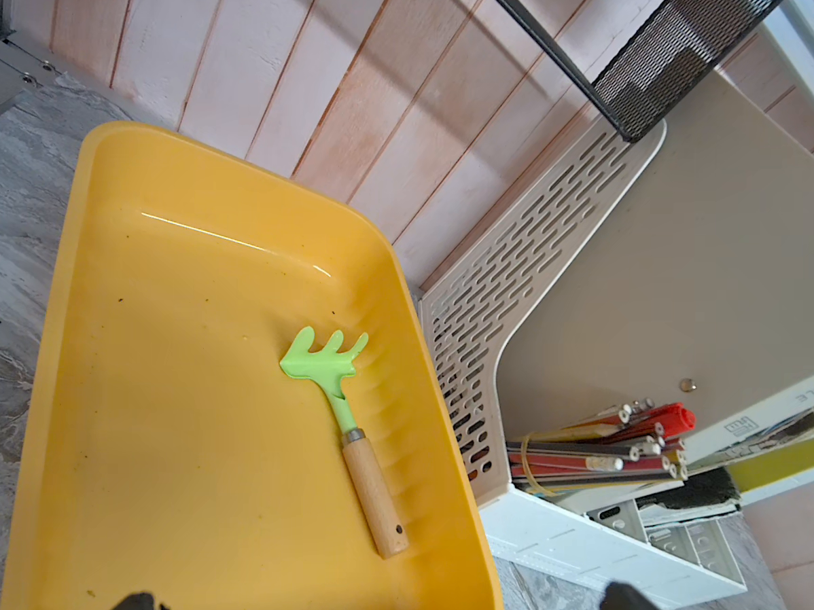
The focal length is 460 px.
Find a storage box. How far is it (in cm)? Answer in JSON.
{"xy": [196, 424], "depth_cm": 29.5}
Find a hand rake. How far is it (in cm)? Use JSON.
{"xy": [344, 418], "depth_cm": 35.6}
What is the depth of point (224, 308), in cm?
35.8
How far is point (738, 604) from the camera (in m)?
0.588
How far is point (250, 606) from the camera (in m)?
0.257
